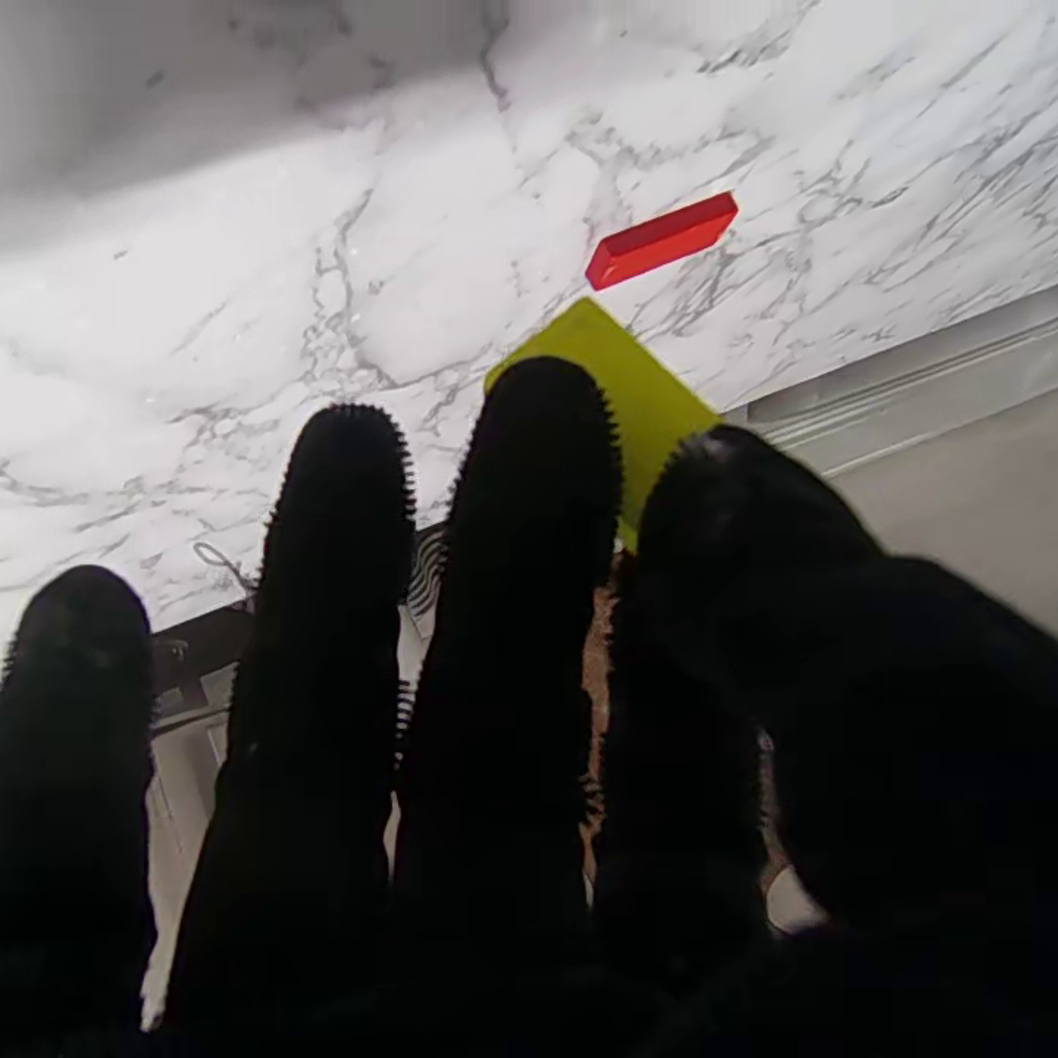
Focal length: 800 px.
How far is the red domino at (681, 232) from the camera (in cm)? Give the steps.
True size ≈ 4.7 cm
Edge pixels: (587, 269), (736, 211)
Size in pixels = sqrt((736 - 587)^2 + (269 - 211)^2) = 160 px
Depth = focal length * true size / size in pixels = 800 * 4.7 / 160 = 23.5 cm
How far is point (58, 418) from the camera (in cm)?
20.0
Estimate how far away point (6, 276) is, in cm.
14.3
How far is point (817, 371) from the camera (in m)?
0.605
